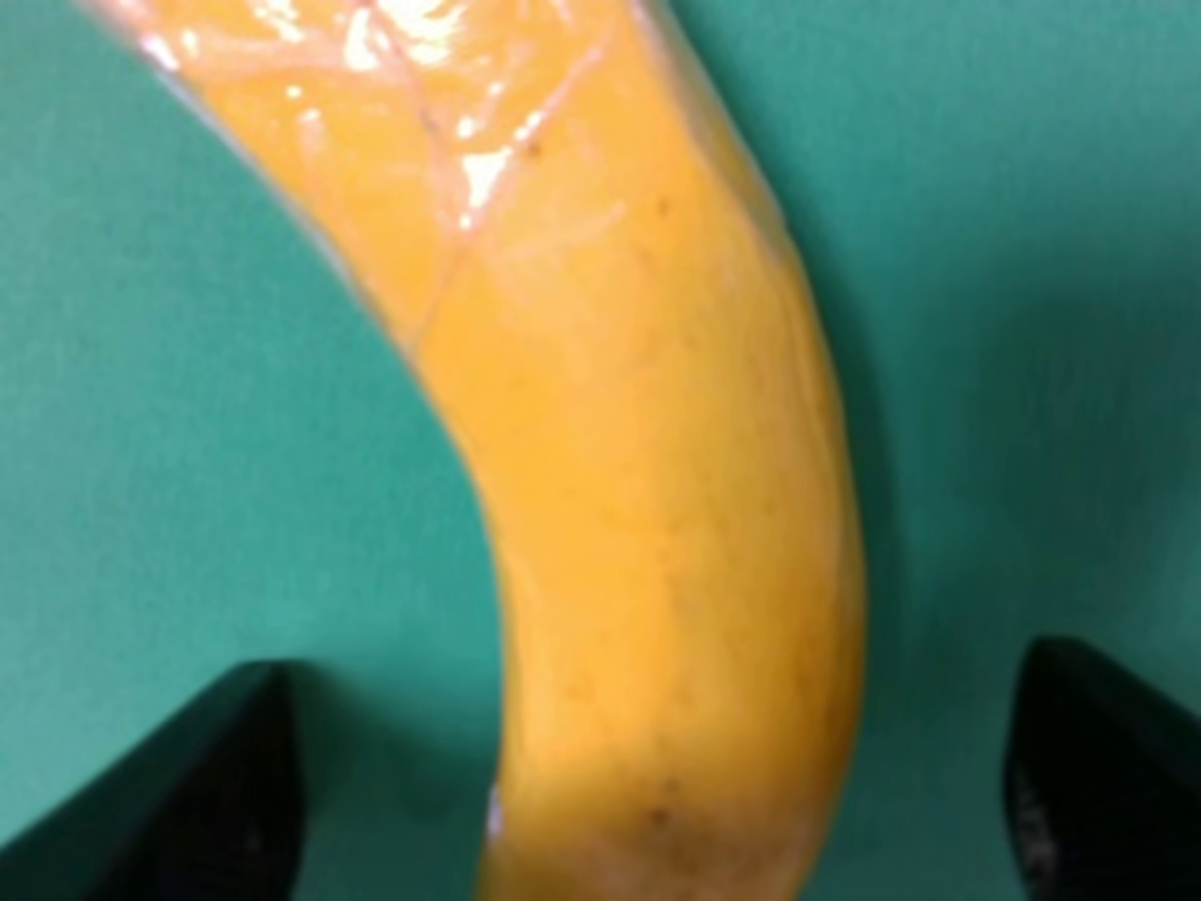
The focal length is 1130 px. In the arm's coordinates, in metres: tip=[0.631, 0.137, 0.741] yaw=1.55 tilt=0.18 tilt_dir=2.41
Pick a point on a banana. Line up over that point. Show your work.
Banana: at (532, 183)
Where the gripper would land: (641, 734)
Offset right in the picture: about -0.012 m
Offset up in the picture: about 0.059 m
Picture right, in the arm's axes = (cos(yaw), sin(yaw)) = (cos(1.55), sin(1.55)) = (0.021, 1.000)
Picture up, in the arm's axes = (-sin(yaw), cos(yaw)) = (-1.000, 0.021)
Move = offset right * picture right + offset up * picture up = -0.012 * (0.021, 1.000) + 0.059 * (-1.000, 0.021) = (-0.059, -0.011) m
Target = tip + move = (0.631, 0.137) + (-0.059, -0.011) = (0.572, 0.126) m
Length of the move = sqrt((-0.059)^2 + (-0.011)^2) = 0.060 m
Lined up before the move (within 0.02 m)? 0.060 >= 0.02, so no
